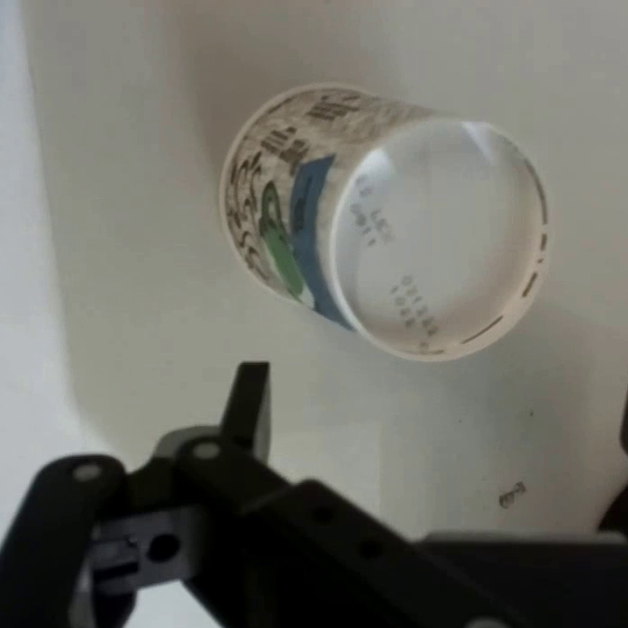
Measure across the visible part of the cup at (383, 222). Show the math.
Real span ≈ 5.4 cm
Edges: (355, 331), (414, 105)
Apparent span = √((414 − 355)² + (331 − 105)²) = 234 px
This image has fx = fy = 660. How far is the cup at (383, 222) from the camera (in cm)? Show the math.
Depth = focal length × real span ÷ apparent span = 660 × 5.4 ÷ 234 = 15.2 cm
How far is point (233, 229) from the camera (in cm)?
24.7
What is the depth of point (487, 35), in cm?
26.9
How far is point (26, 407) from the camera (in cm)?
26.1
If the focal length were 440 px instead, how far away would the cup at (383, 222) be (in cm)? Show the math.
Depth = focal length × real span ÷ apparent span = 440 × 5.4 ÷ 234 = 10.2 cm
